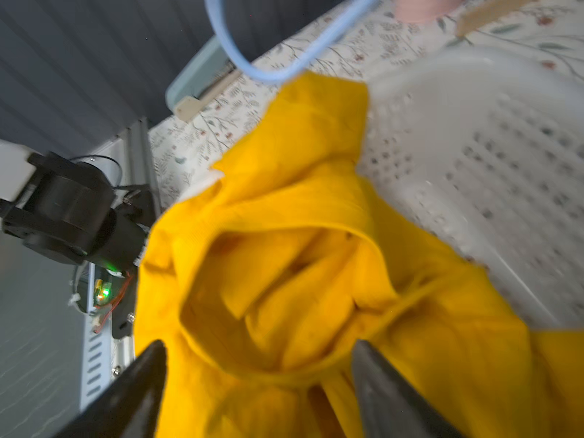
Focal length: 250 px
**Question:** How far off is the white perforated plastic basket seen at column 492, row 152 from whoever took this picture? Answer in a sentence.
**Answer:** The distance between the camera and the white perforated plastic basket seen at column 492, row 152 comes out to 198mm.

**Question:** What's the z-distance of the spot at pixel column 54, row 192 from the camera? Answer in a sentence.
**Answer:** Measured from the camera, the spot at pixel column 54, row 192 is 194mm away.

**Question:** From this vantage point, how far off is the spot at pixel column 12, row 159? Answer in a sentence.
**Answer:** The spot at pixel column 12, row 159 sits 178mm from the camera.

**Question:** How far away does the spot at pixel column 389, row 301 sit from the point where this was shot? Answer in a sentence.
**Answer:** The camera depth at the spot at pixel column 389, row 301 is 144mm.

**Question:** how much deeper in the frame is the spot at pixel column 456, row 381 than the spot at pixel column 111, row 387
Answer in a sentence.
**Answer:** The depth of the spot at pixel column 456, row 381 exceeds that of the spot at pixel column 111, row 387 by 67mm.

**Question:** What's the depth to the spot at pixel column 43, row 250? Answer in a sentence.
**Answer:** The camera sees the spot at pixel column 43, row 250 at a depth of 201mm.

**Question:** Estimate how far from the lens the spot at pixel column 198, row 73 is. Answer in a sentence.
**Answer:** The picture puts the spot at pixel column 198, row 73 at a depth of 393mm.

